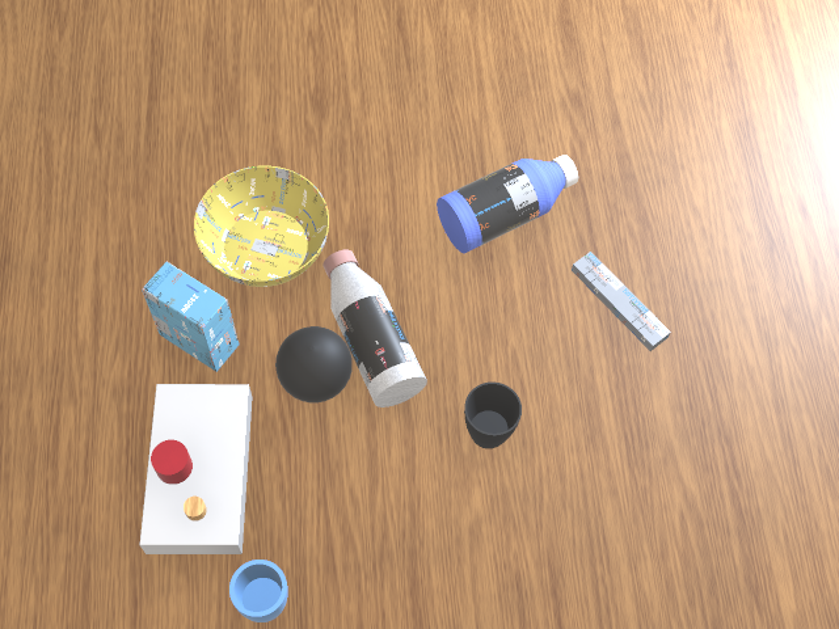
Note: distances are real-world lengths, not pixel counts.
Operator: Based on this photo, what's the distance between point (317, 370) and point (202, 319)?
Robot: Approximately 105 millimeters.
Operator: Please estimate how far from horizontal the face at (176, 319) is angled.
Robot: Approximately 89 degrees.
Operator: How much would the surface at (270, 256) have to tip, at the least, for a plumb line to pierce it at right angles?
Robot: Approximately 0 degrees.
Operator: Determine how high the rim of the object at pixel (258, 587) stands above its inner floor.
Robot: Approximately 34 millimeters.
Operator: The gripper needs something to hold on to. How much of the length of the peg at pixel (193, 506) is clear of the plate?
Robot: Approximately 12 millimeters.
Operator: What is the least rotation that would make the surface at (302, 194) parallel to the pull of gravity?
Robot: Approximately 24 degrees.
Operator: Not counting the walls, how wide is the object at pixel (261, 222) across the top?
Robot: Approximately 120 millimeters.
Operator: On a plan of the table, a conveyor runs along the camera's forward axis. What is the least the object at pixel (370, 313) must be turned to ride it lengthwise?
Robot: Approximately 27 degrees.
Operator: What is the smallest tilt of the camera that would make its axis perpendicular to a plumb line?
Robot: Approximately 63 degrees.
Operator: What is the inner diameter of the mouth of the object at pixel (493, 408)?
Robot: Approximately 45 millimeters.
